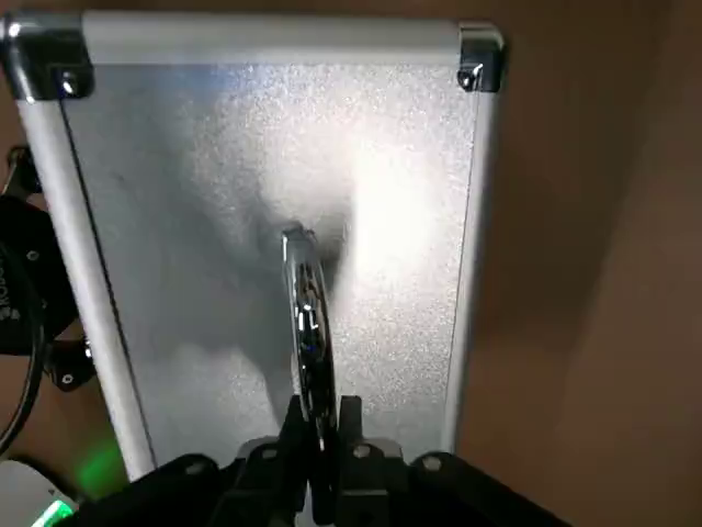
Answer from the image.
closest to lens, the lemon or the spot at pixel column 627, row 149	not in the image
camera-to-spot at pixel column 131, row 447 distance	161 millimeters
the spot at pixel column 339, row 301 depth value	159 millimeters
